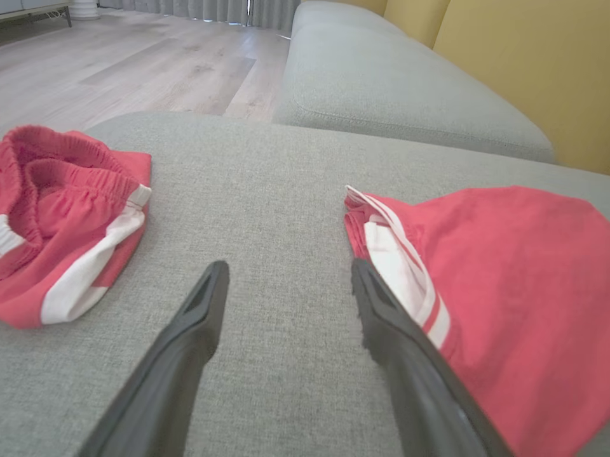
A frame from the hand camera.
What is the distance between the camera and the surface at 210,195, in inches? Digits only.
10

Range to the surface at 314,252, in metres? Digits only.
0.21

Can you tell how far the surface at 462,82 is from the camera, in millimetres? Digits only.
773

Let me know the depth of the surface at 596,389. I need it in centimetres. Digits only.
14

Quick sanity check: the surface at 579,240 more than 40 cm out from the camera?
No.

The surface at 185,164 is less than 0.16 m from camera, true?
No.

